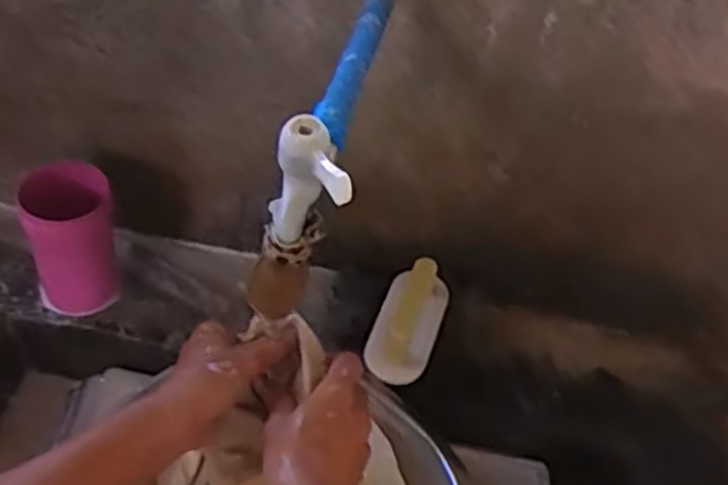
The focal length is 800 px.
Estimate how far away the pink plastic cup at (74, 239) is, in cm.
80.5
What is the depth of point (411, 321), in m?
0.743
